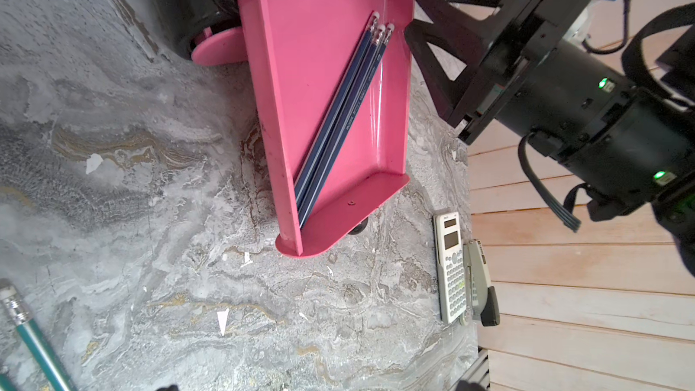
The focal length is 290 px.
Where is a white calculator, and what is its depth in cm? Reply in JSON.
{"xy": [447, 221], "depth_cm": 48.4}
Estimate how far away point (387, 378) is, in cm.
37.6
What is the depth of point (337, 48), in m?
0.228
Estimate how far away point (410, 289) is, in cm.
42.2
